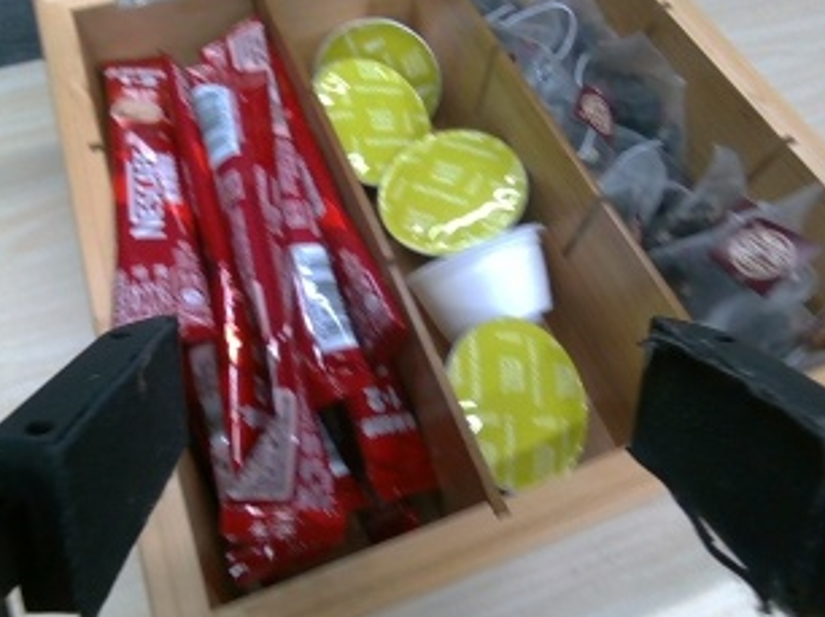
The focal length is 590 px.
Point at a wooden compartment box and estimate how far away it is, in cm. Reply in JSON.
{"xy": [610, 292], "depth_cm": 18.5}
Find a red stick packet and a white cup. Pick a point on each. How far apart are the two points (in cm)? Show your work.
Red stick packet: at (163, 284), depth ≈ 14.9 cm
White cup: at (478, 284), depth ≈ 19.0 cm
Offset in the image plane ≈ 8.8 cm
Depth offset = 19.0 - 14.9 = 4.1 cm
Total distance = sqrt(offset in the image plane^2 + depth offset^2) = sqrt(8.8^2 + 4.1^2) = 9.7 cm
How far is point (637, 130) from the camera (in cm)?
21.7
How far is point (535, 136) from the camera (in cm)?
19.7
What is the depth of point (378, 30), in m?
0.235
